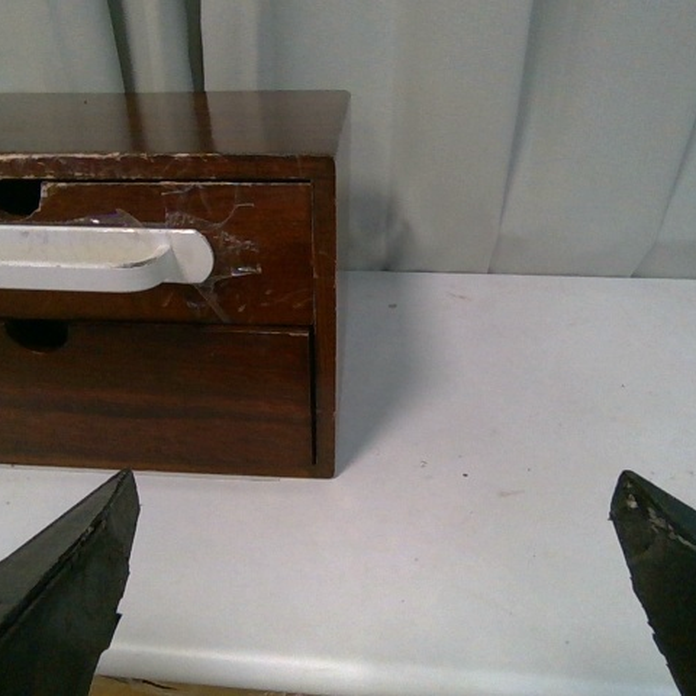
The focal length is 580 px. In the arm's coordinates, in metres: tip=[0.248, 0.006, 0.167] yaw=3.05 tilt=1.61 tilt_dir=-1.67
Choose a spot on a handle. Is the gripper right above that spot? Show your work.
Handle: at (28, 255)
Where the gripper would land: below the image
Gap right in the image ≈ -0.163 m
Gap up in the image ≈ 0.217 m
Image right, in the arm's axes = (cos(yaw), sin(yaw)) = (cos(3.05), sin(3.05)) = (-0.996, 0.091)
Image up, in the arm's axes = (-sin(yaw), cos(yaw)) = (-0.091, -0.996)
Move = gap right · image right + gap up · image up = -0.163 · (-0.996, 0.091) + 0.217 · (-0.091, -0.996) = (0.143, -0.231) m
Target = tip + move = (0.248, 0.006) + (0.143, -0.231) = (0.391, -0.225) m
Length of the move = √(0.143² + (-0.231)²) = 0.272 m
Lined up (within 0.02 m)? 0.272 ≥ 0.02, so no
